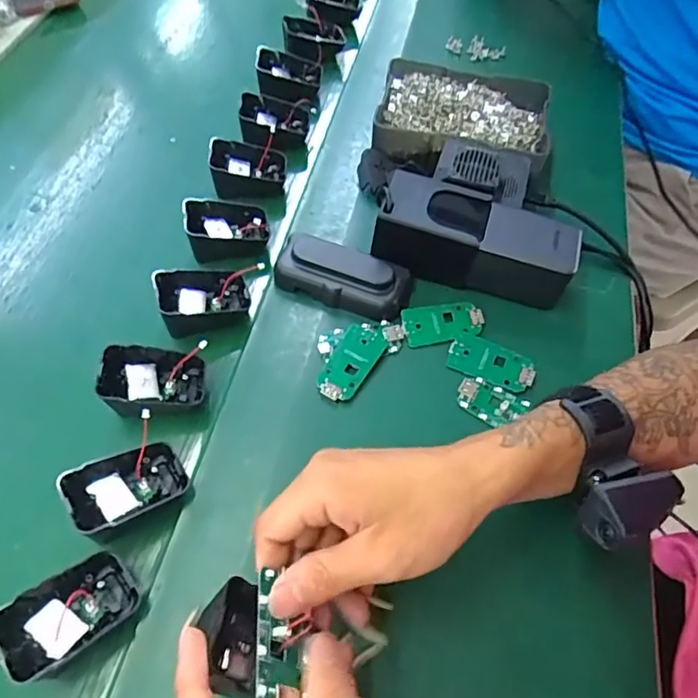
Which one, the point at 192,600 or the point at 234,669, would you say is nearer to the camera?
the point at 234,669

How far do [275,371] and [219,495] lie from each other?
99mm

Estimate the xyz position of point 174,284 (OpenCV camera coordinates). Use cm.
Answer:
(-13.3, -4.9, 42.6)

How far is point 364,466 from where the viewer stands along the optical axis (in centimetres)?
27.3

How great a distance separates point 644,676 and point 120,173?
0.587 meters

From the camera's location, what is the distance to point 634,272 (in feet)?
1.575

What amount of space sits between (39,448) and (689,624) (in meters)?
0.480

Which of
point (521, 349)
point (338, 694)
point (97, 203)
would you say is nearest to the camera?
point (338, 694)

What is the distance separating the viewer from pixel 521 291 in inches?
17.67

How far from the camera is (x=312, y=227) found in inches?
19.02

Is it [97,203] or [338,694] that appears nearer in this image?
[338,694]

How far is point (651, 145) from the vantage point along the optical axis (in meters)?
0.665

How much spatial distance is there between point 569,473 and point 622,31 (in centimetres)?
58.7

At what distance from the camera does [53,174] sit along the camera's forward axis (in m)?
0.543

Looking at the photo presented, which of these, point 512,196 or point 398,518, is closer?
point 398,518

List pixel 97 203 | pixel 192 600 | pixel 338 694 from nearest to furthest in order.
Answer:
pixel 338 694
pixel 192 600
pixel 97 203

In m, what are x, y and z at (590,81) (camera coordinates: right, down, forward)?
(0.295, -0.327, 0.685)

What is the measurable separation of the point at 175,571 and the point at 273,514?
0.112m

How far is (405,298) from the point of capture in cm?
45.3

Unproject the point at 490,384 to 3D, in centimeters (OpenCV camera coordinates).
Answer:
(10.5, 2.6, 41.2)

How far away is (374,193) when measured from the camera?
51.2 centimetres

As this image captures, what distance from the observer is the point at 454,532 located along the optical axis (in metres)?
0.268

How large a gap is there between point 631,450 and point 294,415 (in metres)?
0.217
